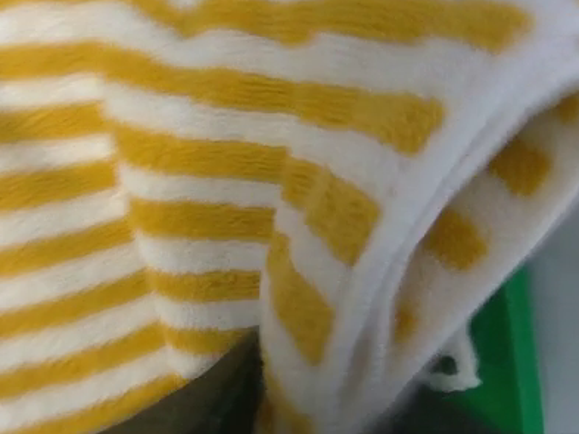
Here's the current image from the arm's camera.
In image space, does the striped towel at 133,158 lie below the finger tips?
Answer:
No.
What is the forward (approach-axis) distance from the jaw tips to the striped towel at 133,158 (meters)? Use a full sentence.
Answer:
Depth-wise, along the approach, the striped towel at 133,158 lies in front of the fingers by 0.051 m.
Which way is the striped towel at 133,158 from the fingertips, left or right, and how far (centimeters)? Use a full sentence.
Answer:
The arm's lateral step to align the jaws with the striped towel at 133,158 is 5.4 cm left.
